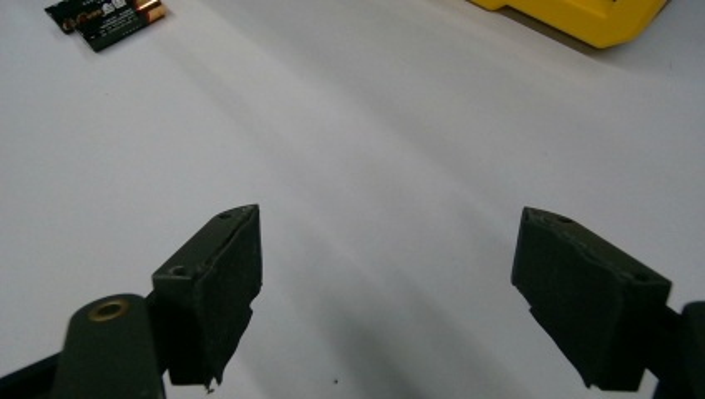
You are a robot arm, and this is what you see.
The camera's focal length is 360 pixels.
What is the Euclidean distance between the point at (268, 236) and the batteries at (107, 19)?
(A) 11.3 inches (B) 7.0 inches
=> (B)
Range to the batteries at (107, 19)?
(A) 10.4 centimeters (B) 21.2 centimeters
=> (B)
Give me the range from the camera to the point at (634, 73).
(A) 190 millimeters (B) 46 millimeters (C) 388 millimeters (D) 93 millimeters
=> (A)
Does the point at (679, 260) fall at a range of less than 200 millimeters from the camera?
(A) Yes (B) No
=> (A)
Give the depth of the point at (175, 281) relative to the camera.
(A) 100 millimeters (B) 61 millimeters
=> (B)
